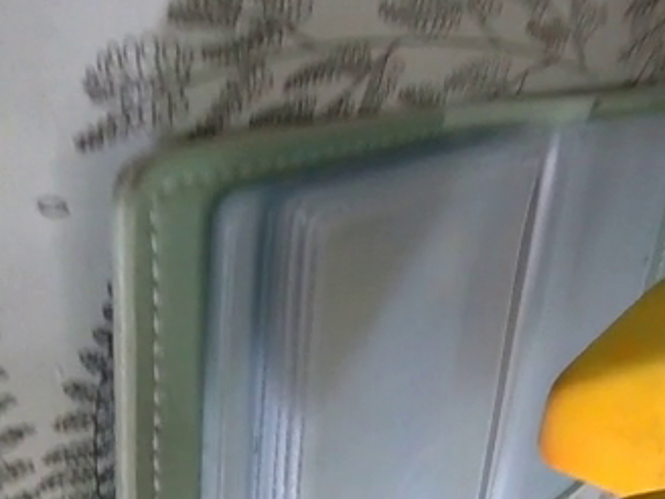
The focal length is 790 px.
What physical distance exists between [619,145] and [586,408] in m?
0.062

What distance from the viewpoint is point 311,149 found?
10.2 cm

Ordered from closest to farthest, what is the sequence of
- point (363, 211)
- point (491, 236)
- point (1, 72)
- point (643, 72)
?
point (1, 72) → point (363, 211) → point (491, 236) → point (643, 72)

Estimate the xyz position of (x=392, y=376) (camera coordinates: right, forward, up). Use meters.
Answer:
(0.009, 0.117, -0.019)

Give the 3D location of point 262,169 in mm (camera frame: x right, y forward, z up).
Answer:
(-8, 96, 10)

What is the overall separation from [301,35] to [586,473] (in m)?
0.080

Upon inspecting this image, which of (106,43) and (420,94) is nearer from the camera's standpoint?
(106,43)

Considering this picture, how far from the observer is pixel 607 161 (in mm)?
157

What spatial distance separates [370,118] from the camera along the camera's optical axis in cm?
11.1

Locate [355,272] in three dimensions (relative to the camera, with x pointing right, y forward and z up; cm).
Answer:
(0.3, 10.4, -0.3)

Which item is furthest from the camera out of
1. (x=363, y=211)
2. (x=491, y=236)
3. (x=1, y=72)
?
(x=491, y=236)

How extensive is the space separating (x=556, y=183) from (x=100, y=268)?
8.9 centimetres

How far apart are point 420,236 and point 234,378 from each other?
0.034 m

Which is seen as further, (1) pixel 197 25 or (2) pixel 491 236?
(2) pixel 491 236

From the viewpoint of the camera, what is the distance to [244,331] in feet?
0.318

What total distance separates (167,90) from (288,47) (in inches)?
0.71

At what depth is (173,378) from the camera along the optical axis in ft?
0.306

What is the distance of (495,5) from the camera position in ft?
0.409

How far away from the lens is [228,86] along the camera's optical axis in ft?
0.298

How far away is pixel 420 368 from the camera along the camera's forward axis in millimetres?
123

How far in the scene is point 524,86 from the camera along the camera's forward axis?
138 millimetres

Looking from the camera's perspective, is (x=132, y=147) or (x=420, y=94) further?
(x=420, y=94)

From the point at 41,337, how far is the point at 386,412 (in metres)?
0.056
